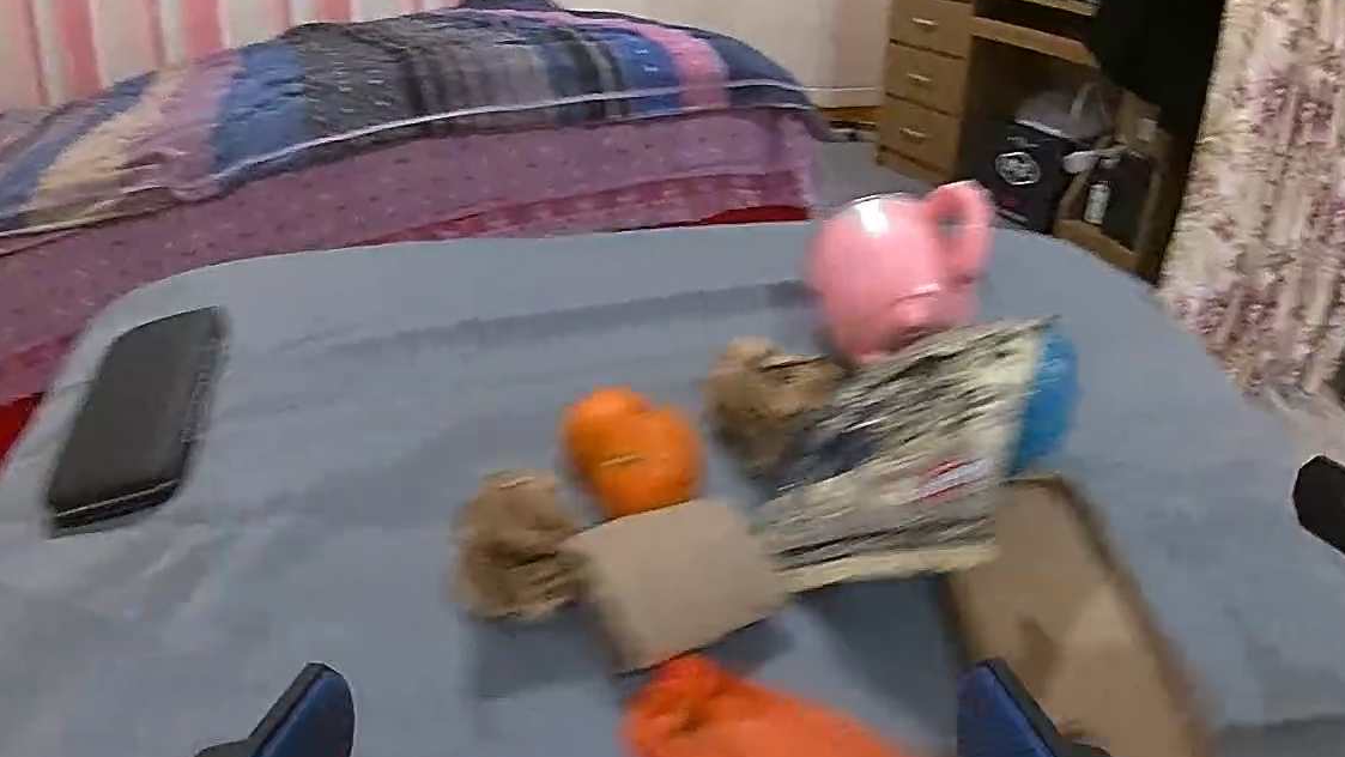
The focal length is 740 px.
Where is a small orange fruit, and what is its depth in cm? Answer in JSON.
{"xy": [630, 452], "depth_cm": 26.1}
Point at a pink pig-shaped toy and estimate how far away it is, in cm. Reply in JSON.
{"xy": [897, 272], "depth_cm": 30.7}
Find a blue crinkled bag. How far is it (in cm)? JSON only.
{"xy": [1047, 416], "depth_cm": 25.2}
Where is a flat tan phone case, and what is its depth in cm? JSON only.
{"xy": [1083, 625], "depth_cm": 22.3}
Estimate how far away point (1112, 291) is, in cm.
43.4
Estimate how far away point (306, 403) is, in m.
0.324
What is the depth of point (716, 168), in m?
1.224
